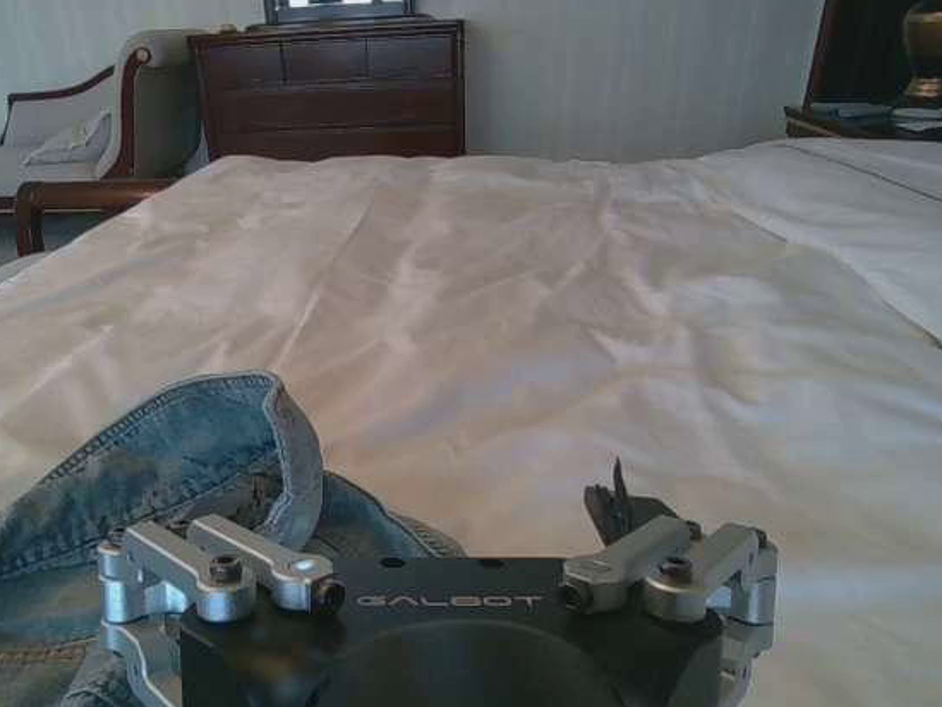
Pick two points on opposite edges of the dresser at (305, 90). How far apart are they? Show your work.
Actual size ≈ 112.4 cm
Edge pixels: (201, 93), (461, 86)
Size in the image = √((461 − 201)² + (93 − 86)²) = 260 px
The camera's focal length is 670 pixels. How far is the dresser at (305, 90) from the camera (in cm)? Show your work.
Distance = focal length × actual size ÷ size in the image = 670 × 112.4 ÷ 260 = 289.6 cm
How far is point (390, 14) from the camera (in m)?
3.09
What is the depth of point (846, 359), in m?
0.57
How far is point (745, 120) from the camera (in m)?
3.18
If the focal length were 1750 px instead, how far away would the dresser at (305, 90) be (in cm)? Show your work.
Distance = focal length × actual size ÷ size in the image = 1750 × 112.4 ÷ 260 = 756.5 cm
